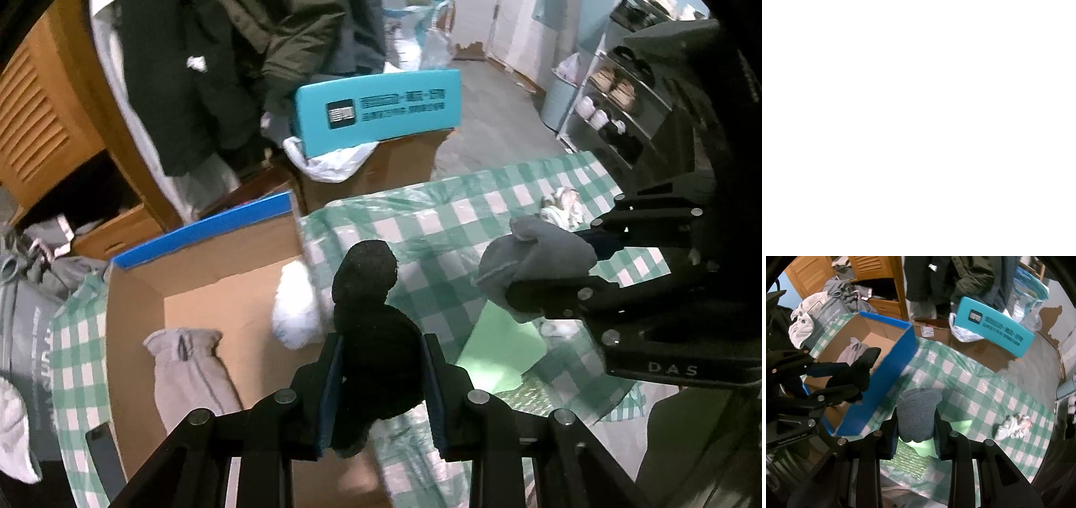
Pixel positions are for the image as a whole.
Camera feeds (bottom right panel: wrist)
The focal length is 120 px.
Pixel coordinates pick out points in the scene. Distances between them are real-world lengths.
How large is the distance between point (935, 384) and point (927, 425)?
23.1cm

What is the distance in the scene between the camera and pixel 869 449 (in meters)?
0.06

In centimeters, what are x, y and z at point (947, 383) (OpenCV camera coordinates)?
(8.4, 0.4, 31.5)

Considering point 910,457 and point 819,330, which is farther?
point 819,330

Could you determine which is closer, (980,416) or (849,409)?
(849,409)

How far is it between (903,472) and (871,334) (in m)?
0.47

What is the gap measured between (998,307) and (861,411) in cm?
57.0

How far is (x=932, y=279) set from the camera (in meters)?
0.39

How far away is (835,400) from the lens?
10.4 centimetres

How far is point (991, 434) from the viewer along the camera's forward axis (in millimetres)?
258

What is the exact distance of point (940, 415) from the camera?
291 mm

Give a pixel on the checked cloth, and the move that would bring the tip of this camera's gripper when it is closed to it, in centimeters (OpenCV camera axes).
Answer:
(979, 384), offset (17.6, -2.9, 17.3)

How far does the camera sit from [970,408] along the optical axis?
0.952 ft

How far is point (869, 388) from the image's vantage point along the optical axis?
0.740 feet

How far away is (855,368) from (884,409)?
18.9 cm

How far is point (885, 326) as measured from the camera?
32.6 centimetres

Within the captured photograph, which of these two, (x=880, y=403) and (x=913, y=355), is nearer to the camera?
(x=880, y=403)

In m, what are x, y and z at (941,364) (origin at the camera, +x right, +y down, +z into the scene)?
(0.073, -0.049, 0.328)
